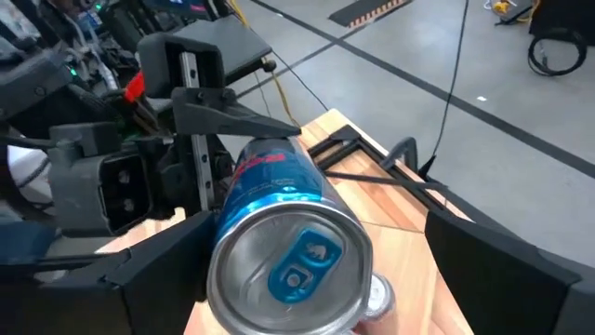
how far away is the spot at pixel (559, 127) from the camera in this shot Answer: 1.550 m
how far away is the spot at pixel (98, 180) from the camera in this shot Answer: 0.163 m
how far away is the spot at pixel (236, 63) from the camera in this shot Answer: 0.933 m
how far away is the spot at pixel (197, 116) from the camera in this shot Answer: 0.187 m
